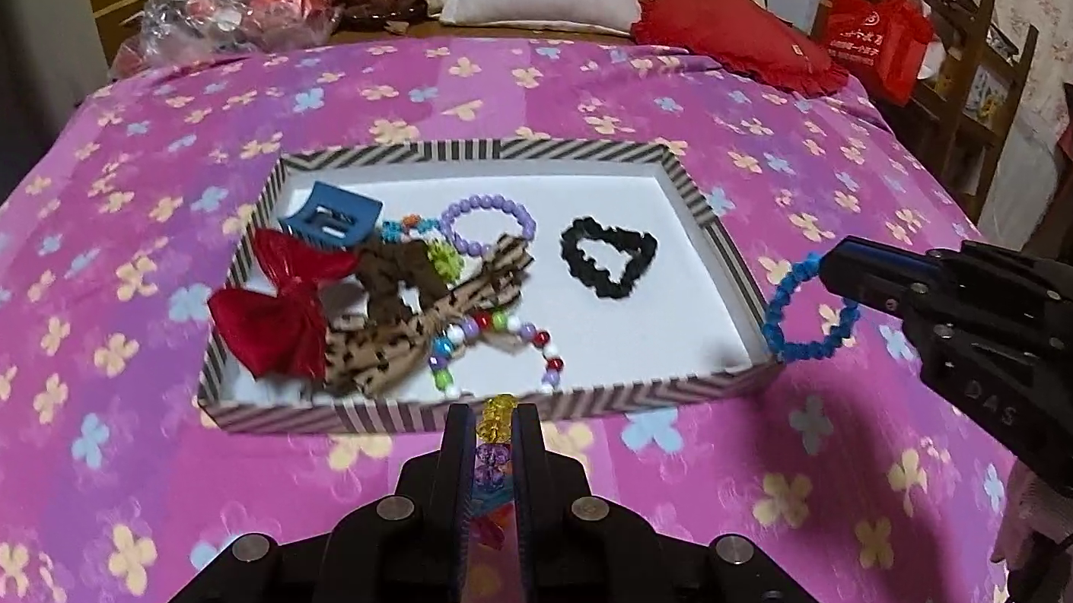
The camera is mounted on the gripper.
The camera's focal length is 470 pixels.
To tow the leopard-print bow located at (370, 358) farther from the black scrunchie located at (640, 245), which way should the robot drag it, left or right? Left.
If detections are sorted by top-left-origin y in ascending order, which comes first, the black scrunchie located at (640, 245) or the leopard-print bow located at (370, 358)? The black scrunchie.
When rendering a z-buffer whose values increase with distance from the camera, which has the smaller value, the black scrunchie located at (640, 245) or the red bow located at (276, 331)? The red bow.
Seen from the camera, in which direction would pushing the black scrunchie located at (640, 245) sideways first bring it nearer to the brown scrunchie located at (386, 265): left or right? Left.
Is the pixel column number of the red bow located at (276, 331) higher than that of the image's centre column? No.
